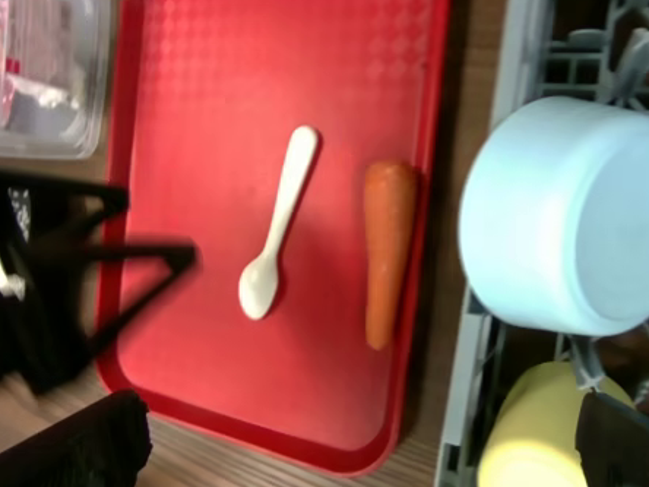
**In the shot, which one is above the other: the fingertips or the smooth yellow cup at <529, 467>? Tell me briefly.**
The fingertips appear above the smooth yellow cup at <529, 467> in the shot.

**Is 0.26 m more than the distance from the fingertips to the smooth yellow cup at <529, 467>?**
yes

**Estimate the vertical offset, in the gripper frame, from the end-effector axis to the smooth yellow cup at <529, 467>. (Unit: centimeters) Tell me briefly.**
Go 10.8 cm down.

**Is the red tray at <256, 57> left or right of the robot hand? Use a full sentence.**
The side of the gripper that the red tray at <256, 57> is on is the left.

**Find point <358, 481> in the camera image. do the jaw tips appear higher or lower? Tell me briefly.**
The jaw tips are higher in the camera image.

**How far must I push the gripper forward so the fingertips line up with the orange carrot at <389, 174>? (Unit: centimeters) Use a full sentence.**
Along where the gripper points, the separation between its tips and the orange carrot at <389, 174> is 22.8 cm.

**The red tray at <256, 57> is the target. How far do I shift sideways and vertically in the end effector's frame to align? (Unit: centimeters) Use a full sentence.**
It's 8.8 cm left and 4.6 cm up in the gripper's frame.

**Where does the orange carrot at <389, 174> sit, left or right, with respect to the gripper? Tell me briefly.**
The orange carrot at <389, 174> lies to the gripper's right.

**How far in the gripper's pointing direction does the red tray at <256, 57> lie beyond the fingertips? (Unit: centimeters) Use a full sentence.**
The approach-axis offset between the TCP and the red tray at <256, 57> is 34.1 cm.

